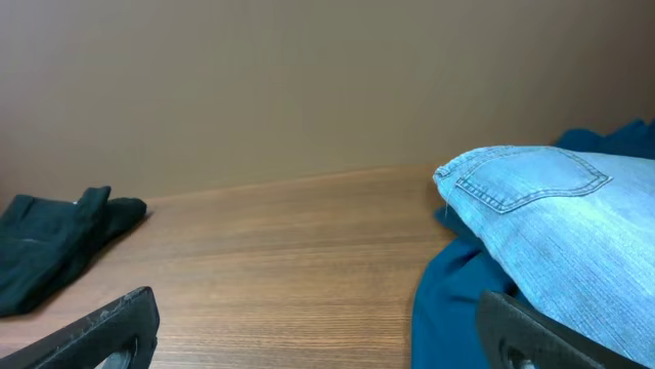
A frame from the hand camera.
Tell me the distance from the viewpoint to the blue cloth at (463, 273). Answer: 12.5 in.
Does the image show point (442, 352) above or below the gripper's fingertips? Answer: Below.
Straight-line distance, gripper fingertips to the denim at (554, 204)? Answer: 11.4 in.
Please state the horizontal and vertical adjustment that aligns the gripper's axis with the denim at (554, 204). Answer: Right 8.1 in, down 2.7 in.
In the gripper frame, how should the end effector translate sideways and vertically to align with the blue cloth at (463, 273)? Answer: Right 5.2 in, down 5.5 in.
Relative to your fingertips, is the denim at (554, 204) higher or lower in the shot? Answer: Higher.
